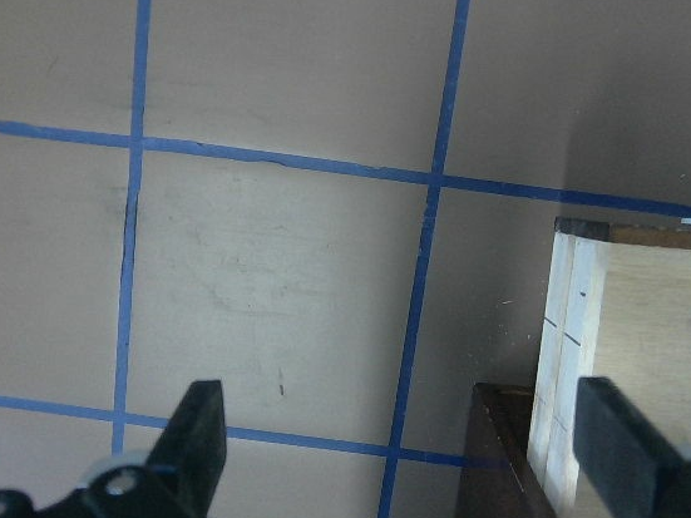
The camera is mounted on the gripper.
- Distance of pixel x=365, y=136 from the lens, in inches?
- 17.9 inches
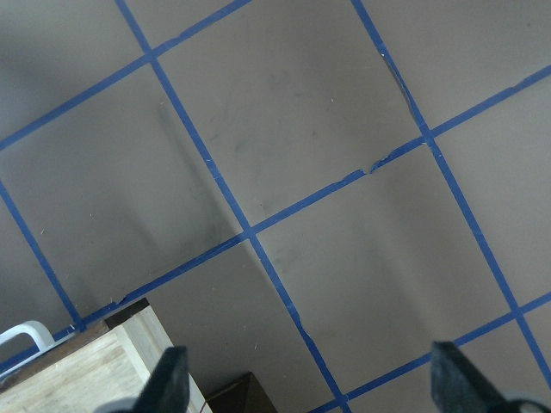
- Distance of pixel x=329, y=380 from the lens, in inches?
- 19.5 inches
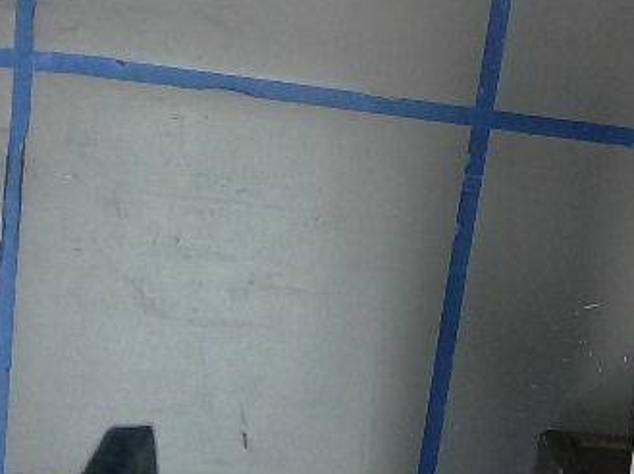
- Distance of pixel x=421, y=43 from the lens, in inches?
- 17.8 inches
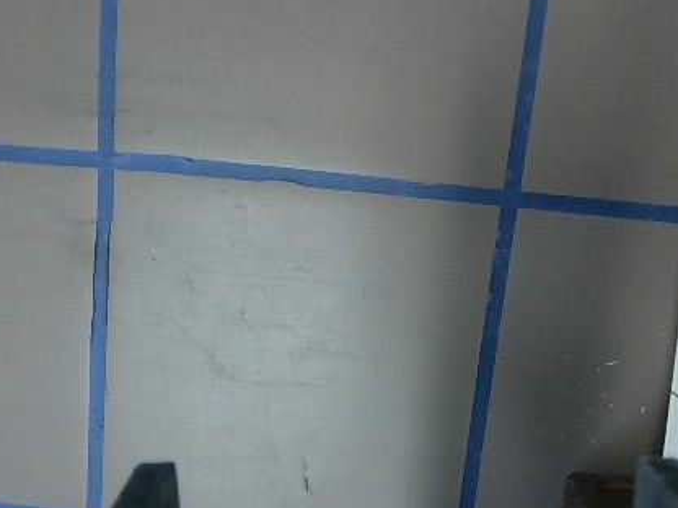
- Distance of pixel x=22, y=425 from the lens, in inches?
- 19.1 inches
